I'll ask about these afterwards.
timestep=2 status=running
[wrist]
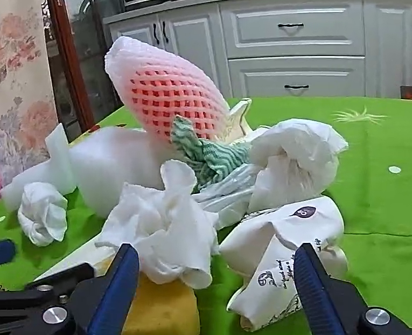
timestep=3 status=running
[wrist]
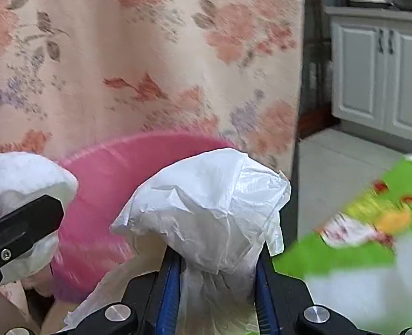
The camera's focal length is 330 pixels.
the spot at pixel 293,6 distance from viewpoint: 598 millimetres.
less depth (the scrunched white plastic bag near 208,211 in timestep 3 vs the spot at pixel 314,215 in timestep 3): The scrunched white plastic bag near 208,211 in timestep 3.
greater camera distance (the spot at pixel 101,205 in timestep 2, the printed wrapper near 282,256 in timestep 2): The spot at pixel 101,205 in timestep 2.
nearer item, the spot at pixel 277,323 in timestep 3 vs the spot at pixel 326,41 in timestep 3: The spot at pixel 277,323 in timestep 3.
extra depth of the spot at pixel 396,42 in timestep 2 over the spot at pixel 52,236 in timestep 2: 1088 millimetres.
